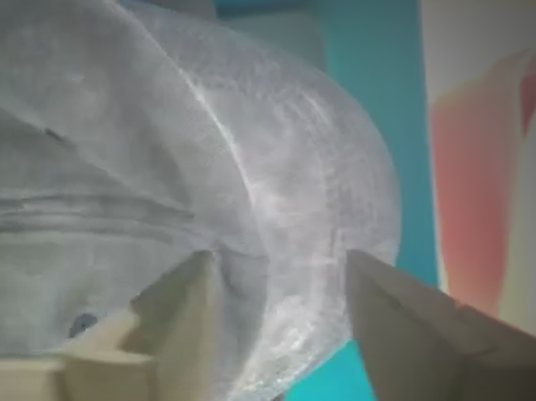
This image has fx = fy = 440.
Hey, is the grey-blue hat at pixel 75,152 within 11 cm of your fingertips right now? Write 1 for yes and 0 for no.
1
